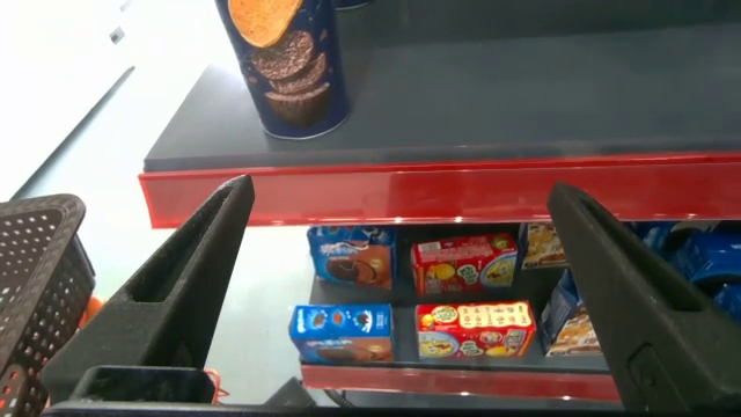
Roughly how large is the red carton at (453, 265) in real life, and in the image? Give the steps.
True span ≈ 14.9 cm
Opposite edges: (413, 269), (516, 259)
Apparent span = √((516 - 413)² + (269 - 259)²) = 103 px
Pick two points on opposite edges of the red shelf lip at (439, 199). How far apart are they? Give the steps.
True span ≈ 3.9 cm
Opposite edges: (439, 162), (440, 222)
Apparent span = √((440 - 439)² + (222 - 162)²) = 60 px
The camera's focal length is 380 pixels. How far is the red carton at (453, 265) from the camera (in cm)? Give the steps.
Distance = focal length · true span / apparent span = 380 · 14.9 / 103 = 55.0 cm
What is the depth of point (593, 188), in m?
0.227
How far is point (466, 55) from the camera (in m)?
0.296
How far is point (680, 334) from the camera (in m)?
0.072
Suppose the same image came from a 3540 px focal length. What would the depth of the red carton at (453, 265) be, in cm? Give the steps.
Distance = focal length · true span / apparent span = 3540 · 14.9 / 103 = 512.1 cm
